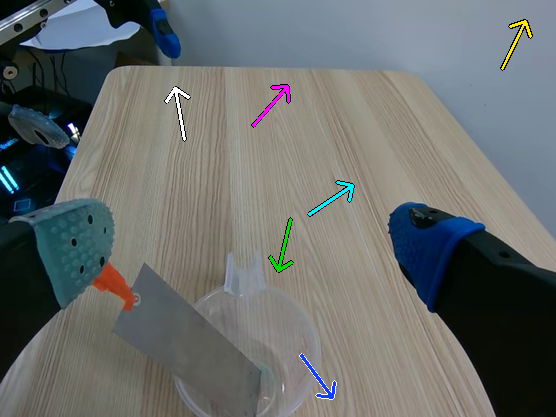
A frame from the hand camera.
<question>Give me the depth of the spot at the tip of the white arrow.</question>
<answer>Approximately 22.7 in.</answer>
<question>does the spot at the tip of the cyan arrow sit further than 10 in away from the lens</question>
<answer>yes</answer>
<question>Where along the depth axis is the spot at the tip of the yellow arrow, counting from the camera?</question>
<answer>Its depth is about 21.9 in.</answer>
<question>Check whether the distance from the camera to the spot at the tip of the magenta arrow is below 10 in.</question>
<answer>no</answer>
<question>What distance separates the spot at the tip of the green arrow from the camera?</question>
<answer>It's about 14.1 in away.</answer>
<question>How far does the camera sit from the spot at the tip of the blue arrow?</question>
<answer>Its depth is about 11.1 in.</answer>
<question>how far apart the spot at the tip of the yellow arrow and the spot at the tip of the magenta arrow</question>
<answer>Straight line: 16.0 in.</answer>
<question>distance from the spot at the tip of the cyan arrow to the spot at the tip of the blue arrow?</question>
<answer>They're about 10.3 in apart.</answer>
